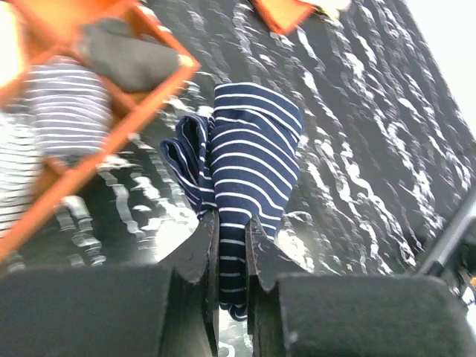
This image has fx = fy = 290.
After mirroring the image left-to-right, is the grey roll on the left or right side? right
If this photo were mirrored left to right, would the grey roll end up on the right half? yes
